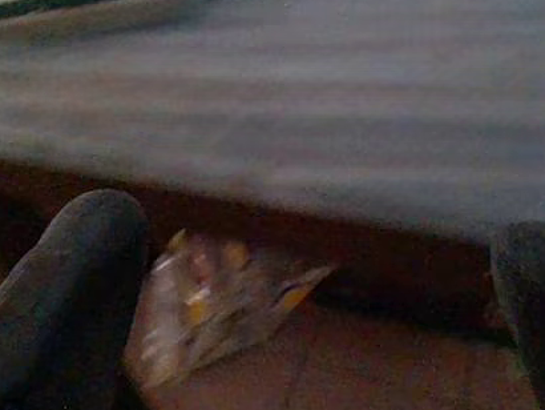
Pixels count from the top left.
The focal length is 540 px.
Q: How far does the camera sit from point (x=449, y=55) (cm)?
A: I'd estimate 24.6 cm.
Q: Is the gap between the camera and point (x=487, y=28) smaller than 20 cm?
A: No
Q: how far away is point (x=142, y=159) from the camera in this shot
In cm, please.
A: Point (x=142, y=159) sits about 22.8 cm away.
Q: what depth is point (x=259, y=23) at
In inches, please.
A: 12.0 in or so.
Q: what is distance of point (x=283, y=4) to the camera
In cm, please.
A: I'd say 32.2 cm.
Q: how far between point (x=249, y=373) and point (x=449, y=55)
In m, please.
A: The distance is about 0.772 m.
